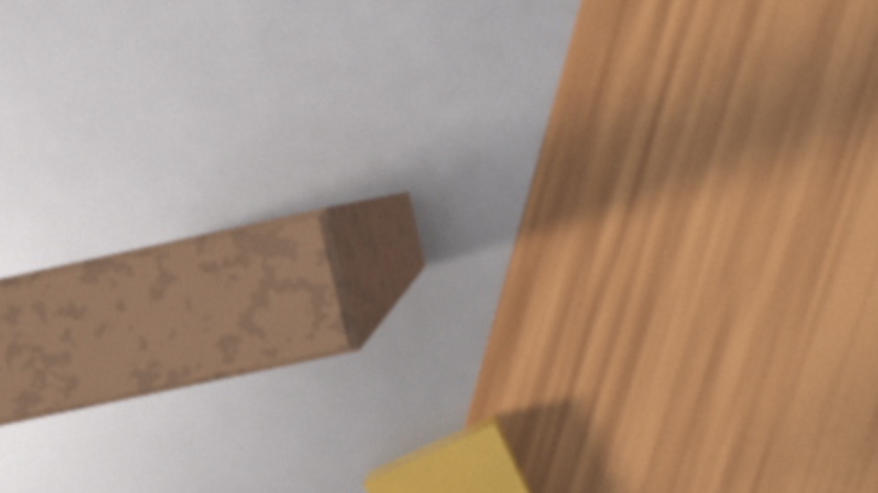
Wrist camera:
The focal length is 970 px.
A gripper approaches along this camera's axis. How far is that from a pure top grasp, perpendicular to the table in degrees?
5
